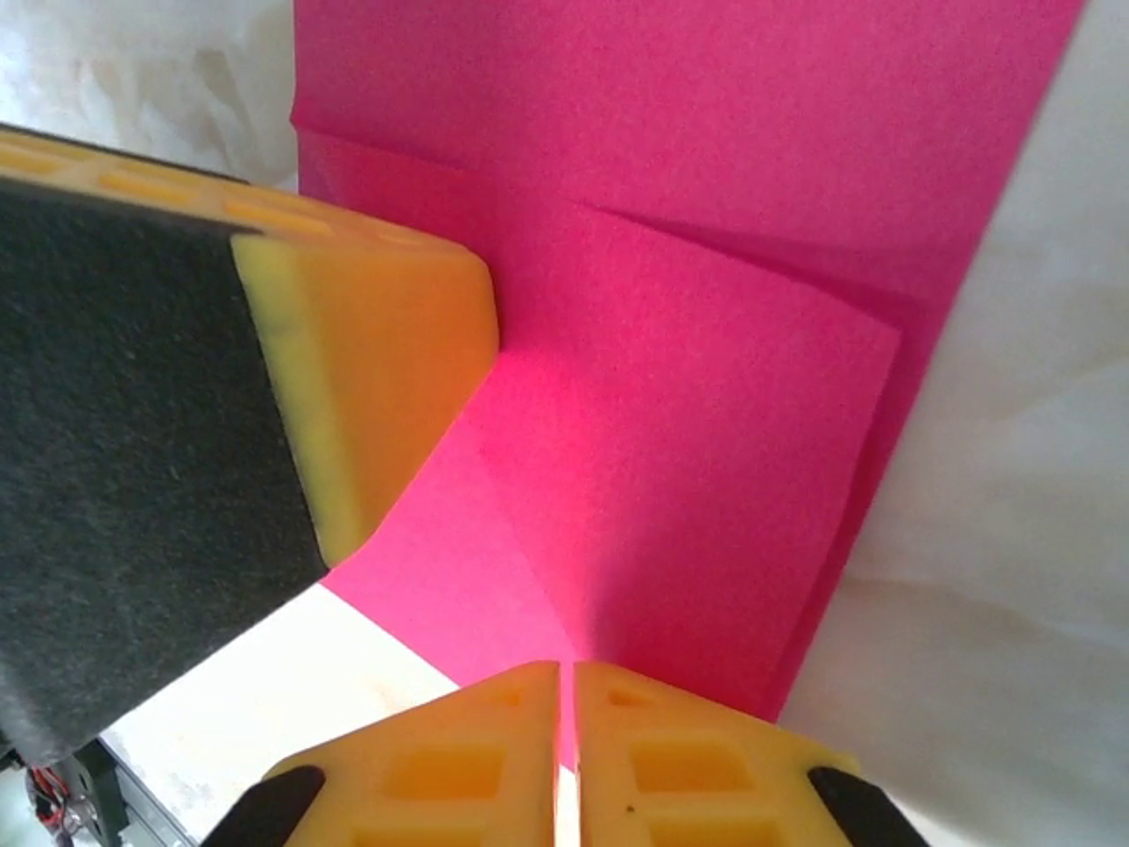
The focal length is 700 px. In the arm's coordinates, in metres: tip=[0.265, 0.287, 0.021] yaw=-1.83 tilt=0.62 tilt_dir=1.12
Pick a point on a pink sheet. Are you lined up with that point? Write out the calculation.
Pink sheet: at (657, 477)
Going straight down, the gripper lands at: (619, 643)
Offset right in the image ≈ 0.005 m
Offset up in the image ≈ 0.028 m
Image right, in the arm's axes = (cos(yaw), sin(yaw)) = (cos(-1.83), sin(-1.83)) = (-0.256, -0.967)
Image up, in the arm's axes = (-sin(yaw), cos(yaw)) = (0.967, -0.256)
Move = offset right × image right + offset up × image up = 0.005 × (-0.256, -0.967) + 0.028 × (0.967, -0.256) = (0.026, -0.012) m
New position = tip + move = (0.265, 0.287) + (0.026, -0.012) = (0.291, 0.275) m
Distance to move = √(0.026² + (-0.012)²) = 0.029 m
Lined up (within 0.02 m)? 0.029 ≥ 0.02, so no
